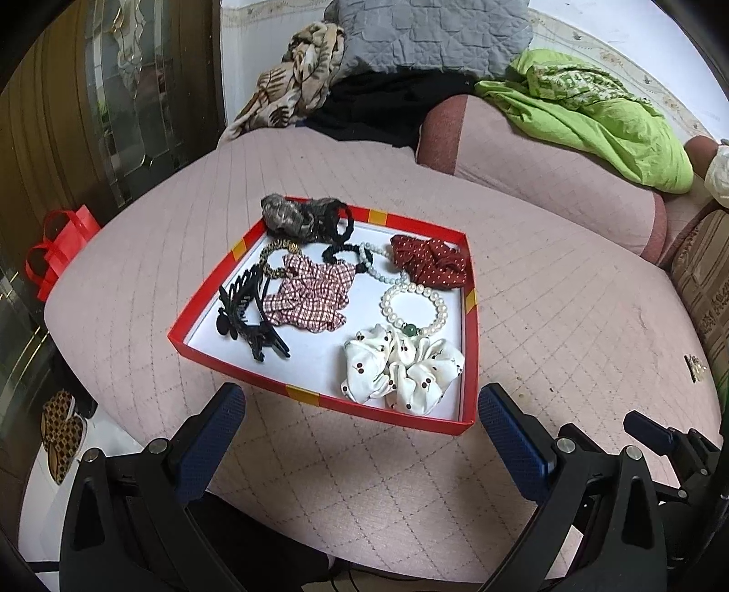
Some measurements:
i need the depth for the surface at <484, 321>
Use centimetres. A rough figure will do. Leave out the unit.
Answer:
29
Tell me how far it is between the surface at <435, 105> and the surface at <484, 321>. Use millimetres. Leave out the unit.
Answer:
600
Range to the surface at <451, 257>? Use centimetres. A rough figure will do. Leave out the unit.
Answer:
32
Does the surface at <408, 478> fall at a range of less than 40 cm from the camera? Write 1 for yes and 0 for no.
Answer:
1
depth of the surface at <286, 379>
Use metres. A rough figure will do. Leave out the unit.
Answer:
0.22
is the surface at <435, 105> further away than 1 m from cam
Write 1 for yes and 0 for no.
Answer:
0
